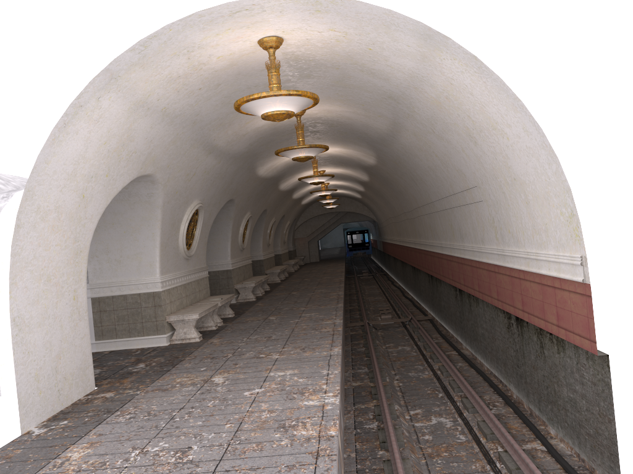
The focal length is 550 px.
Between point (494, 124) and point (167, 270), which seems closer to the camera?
point (494, 124)

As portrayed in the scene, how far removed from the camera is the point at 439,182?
10675mm

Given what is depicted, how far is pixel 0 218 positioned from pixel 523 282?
277 inches

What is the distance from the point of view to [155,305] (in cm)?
976

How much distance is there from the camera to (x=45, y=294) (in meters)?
6.06

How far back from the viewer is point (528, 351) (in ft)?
24.6

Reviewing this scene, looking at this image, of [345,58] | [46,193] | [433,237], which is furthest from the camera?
[433,237]

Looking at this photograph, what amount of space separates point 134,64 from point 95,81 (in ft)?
1.51

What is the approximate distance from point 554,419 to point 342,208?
27.7 metres

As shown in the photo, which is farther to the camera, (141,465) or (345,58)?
(345,58)

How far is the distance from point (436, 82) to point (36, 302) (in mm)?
5123

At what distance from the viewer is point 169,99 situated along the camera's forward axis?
697 cm

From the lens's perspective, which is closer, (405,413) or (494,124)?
(494,124)

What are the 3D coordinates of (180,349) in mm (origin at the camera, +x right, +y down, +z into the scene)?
(-2302, 1895, 9259)

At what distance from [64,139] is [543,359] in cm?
617

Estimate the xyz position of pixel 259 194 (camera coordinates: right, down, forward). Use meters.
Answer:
(-1.78, -1.35, 17.26)

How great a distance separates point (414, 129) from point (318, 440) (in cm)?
602

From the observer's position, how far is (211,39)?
6005mm

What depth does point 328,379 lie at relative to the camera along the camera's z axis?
6.33m

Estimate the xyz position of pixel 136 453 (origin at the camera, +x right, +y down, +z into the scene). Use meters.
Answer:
(-1.51, 1.82, 4.60)

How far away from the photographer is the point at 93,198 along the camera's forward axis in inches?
270

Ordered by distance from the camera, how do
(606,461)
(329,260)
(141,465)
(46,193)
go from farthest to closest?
1. (329,260)
2. (46,193)
3. (606,461)
4. (141,465)

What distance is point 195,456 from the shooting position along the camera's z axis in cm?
440
